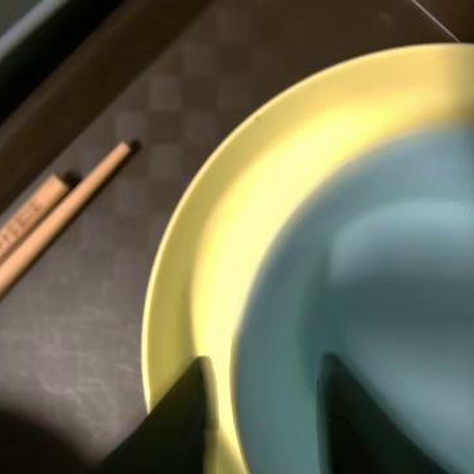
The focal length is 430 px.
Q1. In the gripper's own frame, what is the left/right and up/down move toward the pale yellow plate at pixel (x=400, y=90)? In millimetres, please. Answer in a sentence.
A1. In the gripper's frame, pointing the fingers straight at the pale yellow plate at pixel (x=400, y=90) calls for a shift of 46 mm right and 57 mm up.

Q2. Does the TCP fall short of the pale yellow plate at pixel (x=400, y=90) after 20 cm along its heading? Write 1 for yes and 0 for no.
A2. 0

